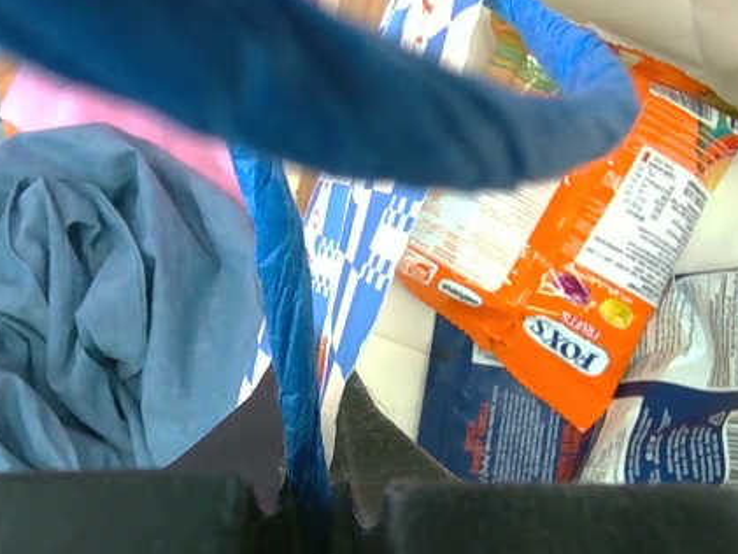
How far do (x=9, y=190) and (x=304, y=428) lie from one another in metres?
0.394

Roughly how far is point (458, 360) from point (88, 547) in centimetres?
32.6

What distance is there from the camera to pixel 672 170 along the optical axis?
31.7 cm

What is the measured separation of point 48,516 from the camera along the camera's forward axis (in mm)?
32

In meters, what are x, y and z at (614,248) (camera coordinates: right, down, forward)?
(0.110, -0.013, 0.316)

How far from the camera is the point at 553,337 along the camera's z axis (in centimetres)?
32.8

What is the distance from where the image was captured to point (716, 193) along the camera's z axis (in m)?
0.329

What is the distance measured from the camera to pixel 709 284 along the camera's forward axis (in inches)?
12.22

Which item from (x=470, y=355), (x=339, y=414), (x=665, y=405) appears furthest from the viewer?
(x=470, y=355)

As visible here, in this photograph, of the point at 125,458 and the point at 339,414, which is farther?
the point at 125,458

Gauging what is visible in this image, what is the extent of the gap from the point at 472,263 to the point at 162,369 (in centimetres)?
20.1

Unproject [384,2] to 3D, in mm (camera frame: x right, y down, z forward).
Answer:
(10, -174, 436)

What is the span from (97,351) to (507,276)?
255 mm

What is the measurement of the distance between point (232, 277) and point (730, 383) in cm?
27.4

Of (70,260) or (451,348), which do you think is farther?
(70,260)

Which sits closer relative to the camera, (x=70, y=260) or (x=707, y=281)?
(x=707, y=281)

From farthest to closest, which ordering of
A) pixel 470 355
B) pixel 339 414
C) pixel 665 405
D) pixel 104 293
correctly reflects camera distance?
pixel 104 293 > pixel 470 355 > pixel 665 405 > pixel 339 414

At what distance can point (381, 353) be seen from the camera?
0.357 meters

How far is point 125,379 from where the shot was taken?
43.2 cm

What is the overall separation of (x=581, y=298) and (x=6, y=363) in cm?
32.9

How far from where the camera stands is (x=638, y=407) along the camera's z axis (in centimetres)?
31.2

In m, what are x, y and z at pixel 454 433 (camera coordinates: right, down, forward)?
(0.043, 0.078, 0.346)

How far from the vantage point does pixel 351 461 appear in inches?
3.32
